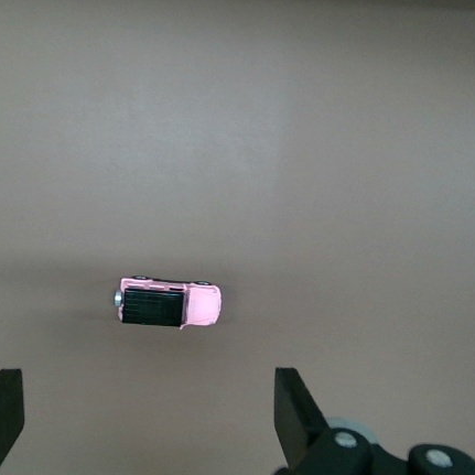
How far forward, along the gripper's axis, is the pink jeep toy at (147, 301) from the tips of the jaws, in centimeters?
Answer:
It's 33.8 cm.
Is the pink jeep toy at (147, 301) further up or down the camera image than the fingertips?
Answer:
In the camera image, the pink jeep toy at (147, 301) appears further up.
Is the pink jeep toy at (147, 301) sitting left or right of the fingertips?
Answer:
Left, I think.
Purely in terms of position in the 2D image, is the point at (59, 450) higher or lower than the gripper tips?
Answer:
The point at (59, 450) is lower in the 2D image.
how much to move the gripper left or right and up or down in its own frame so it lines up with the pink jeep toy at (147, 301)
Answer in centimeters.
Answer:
You'd move 2.5 cm to the left and 7.0 cm down.
